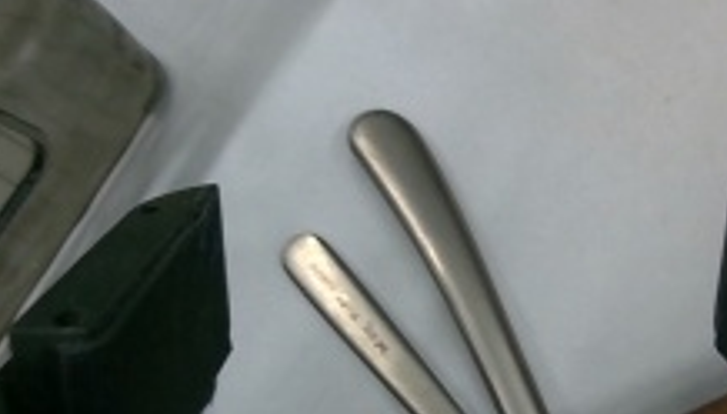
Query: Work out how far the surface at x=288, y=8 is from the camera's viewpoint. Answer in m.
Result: 0.208 m.
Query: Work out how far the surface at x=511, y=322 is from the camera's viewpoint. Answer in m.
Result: 0.184 m.
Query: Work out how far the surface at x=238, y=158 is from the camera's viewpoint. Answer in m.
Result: 0.202 m.
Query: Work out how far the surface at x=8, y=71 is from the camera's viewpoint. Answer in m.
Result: 0.150 m.
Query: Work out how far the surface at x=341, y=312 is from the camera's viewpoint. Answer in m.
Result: 0.188 m.
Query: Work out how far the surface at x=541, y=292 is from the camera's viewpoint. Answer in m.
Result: 0.184 m.
